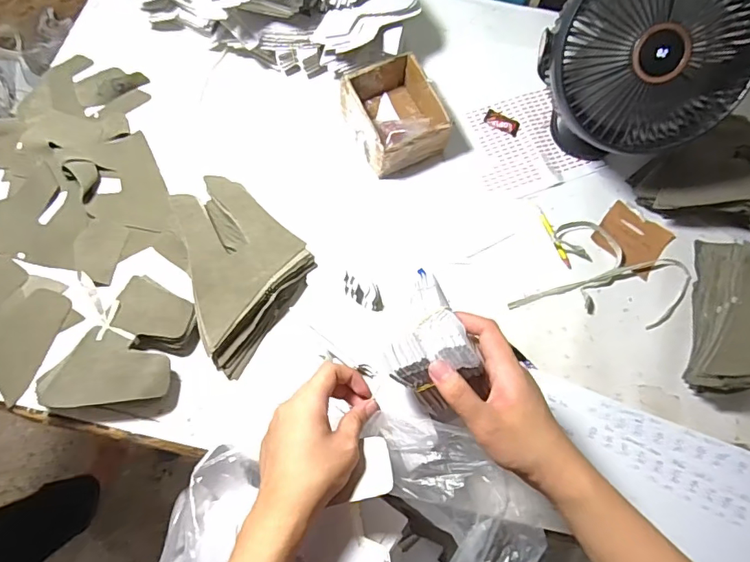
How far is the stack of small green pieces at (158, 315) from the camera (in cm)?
52.9
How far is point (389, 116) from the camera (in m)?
0.603
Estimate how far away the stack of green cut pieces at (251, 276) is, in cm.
56.3
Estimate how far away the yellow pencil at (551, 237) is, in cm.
61.4
